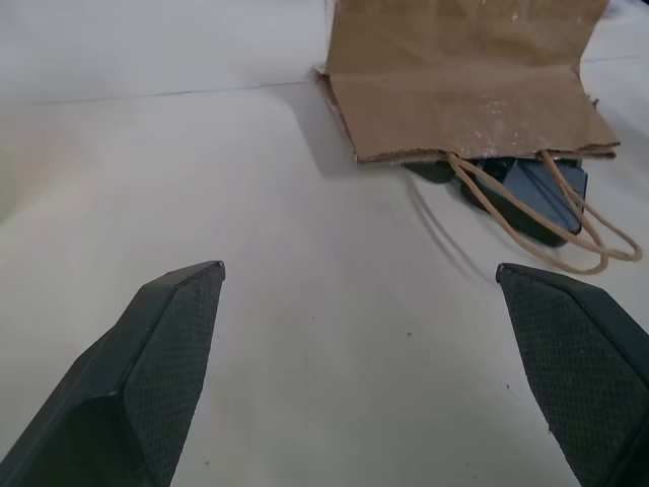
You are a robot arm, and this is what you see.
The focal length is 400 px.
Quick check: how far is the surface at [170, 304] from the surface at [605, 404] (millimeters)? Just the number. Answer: 75
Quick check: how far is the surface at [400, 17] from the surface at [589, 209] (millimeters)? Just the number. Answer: 187
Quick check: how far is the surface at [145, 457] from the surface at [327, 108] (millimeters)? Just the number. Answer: 276
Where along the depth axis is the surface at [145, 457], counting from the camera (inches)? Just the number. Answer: 2.4
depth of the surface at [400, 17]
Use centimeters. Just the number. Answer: 26.1
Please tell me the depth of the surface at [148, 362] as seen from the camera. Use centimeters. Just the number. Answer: 6.3
